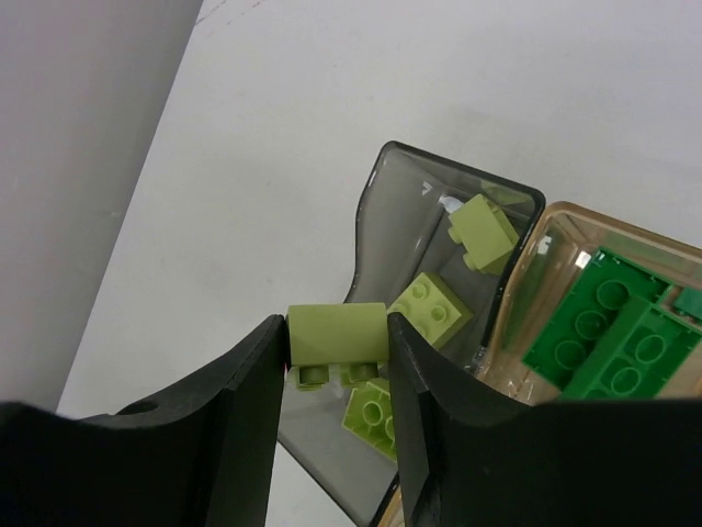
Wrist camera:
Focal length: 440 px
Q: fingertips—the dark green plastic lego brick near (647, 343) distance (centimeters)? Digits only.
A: 12.3
